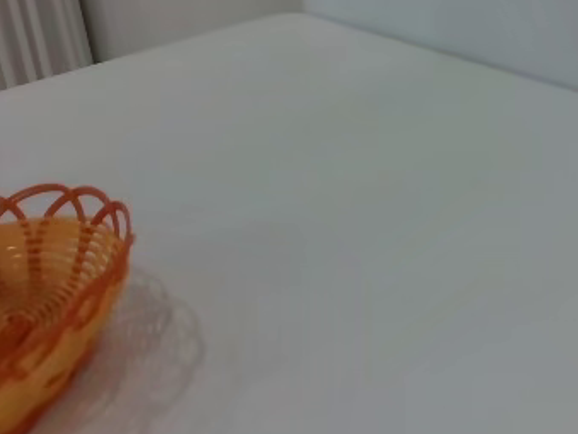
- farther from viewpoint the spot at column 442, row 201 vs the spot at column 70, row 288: The spot at column 442, row 201
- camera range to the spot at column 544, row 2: 63.2 centimeters
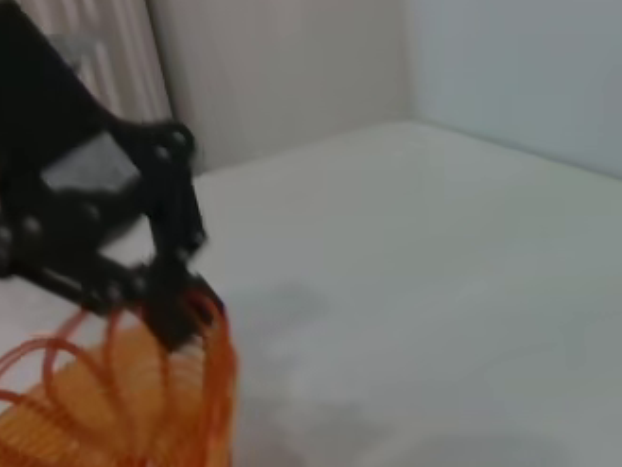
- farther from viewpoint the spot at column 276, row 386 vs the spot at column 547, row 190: The spot at column 547, row 190
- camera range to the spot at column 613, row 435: 43.1 centimeters
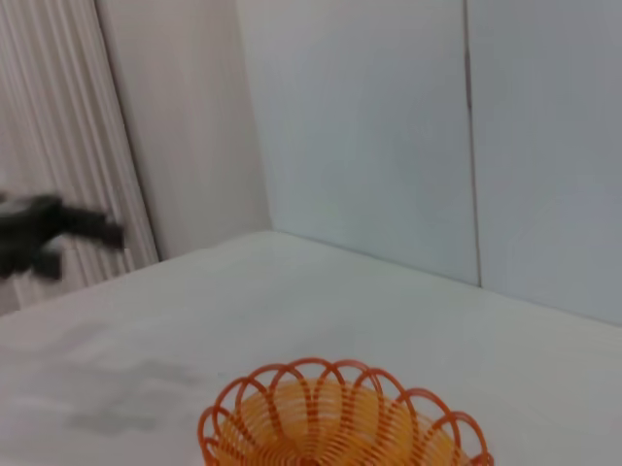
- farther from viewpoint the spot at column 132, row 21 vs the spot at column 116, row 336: The spot at column 132, row 21
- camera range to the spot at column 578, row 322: 50.0 centimeters
